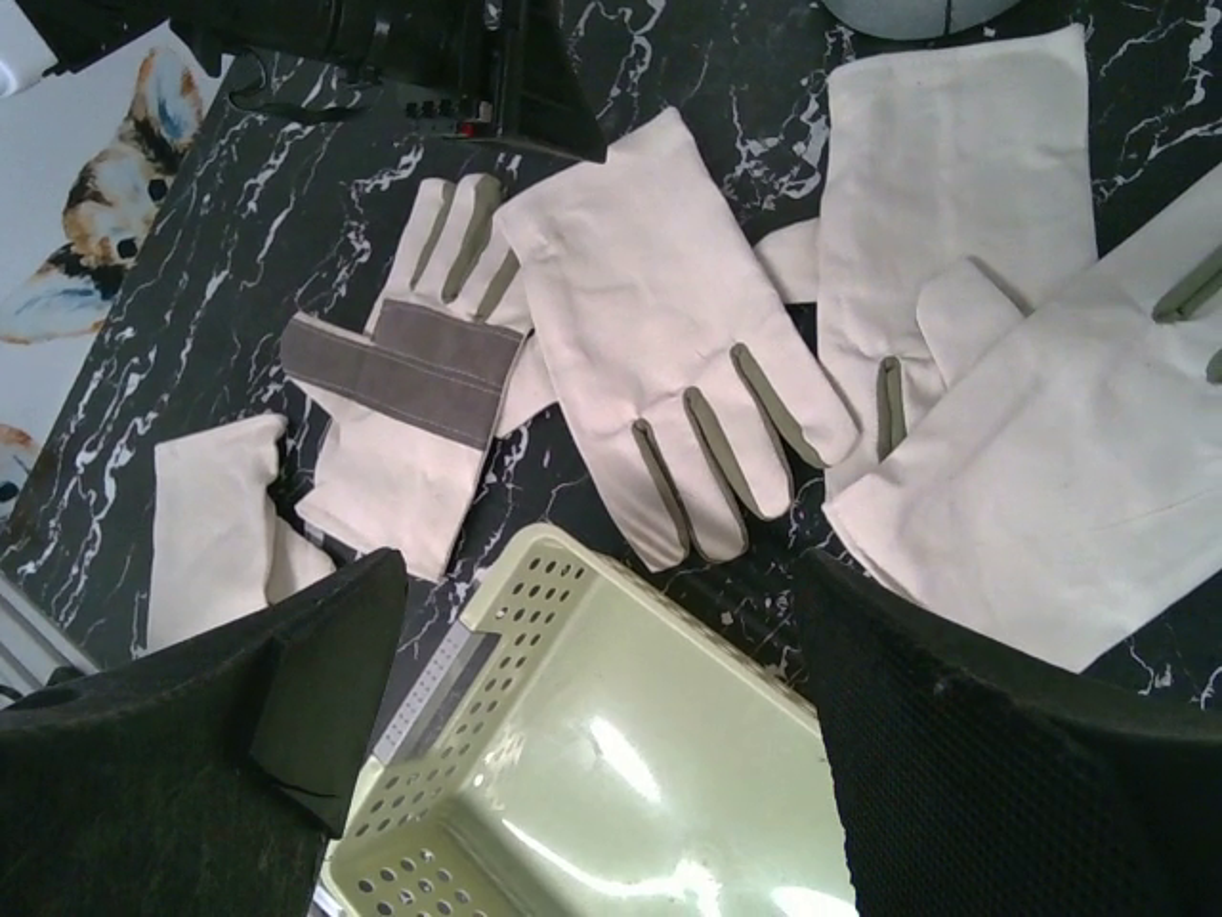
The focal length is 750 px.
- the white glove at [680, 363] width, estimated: 13.7cm
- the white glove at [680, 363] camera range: 42.2cm
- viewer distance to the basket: 39.7cm
